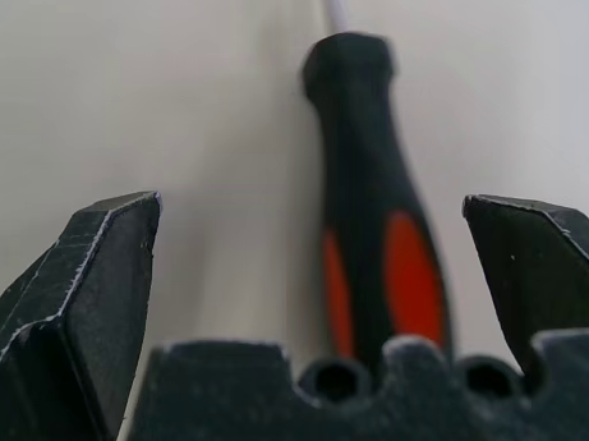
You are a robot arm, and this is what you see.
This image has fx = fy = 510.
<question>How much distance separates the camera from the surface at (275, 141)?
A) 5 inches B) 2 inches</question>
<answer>A</answer>
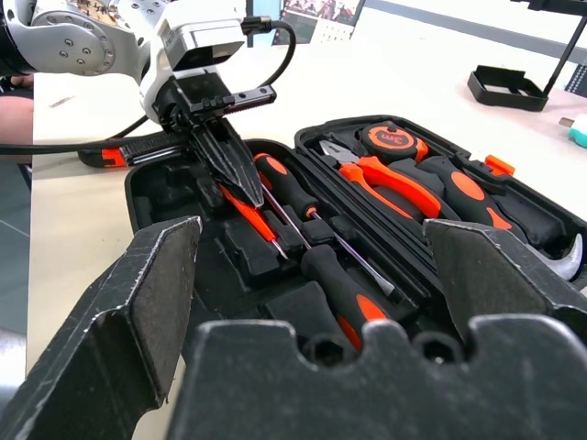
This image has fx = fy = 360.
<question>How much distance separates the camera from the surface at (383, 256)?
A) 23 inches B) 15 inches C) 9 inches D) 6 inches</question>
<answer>C</answer>
